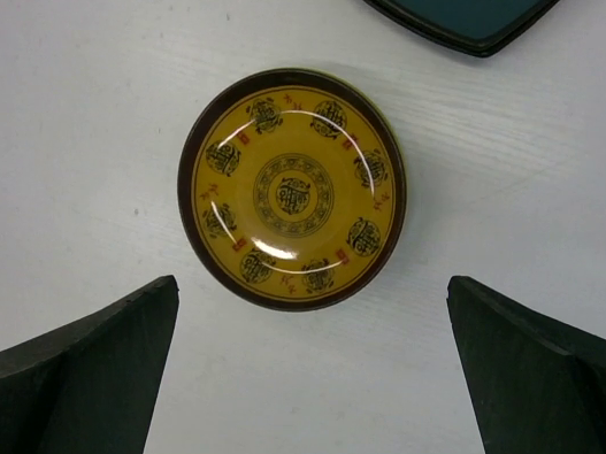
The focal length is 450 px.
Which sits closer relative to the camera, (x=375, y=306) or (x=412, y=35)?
(x=412, y=35)

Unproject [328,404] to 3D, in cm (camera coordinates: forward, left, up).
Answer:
(32.7, -1.8, -12.8)

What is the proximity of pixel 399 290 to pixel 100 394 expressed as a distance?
23.0 centimetres

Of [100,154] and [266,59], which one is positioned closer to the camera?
[266,59]

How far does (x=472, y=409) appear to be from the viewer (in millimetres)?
301

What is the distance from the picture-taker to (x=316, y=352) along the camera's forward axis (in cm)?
32.3

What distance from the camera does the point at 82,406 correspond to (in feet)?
0.30

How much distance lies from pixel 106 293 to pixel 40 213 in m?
0.09

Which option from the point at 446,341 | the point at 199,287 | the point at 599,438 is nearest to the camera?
the point at 599,438

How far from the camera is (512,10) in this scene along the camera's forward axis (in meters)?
0.23

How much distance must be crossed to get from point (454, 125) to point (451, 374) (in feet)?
0.54

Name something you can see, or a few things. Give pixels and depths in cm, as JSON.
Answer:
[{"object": "yellow patterned round plate", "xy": [290, 190], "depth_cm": 28.5}]

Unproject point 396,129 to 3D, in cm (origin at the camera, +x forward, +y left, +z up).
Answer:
(28.5, -5.9, 6.2)

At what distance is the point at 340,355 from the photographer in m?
0.32

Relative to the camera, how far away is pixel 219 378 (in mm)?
348

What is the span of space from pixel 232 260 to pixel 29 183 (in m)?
0.19

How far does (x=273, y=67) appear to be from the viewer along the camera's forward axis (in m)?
0.30

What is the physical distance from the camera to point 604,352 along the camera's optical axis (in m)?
0.08
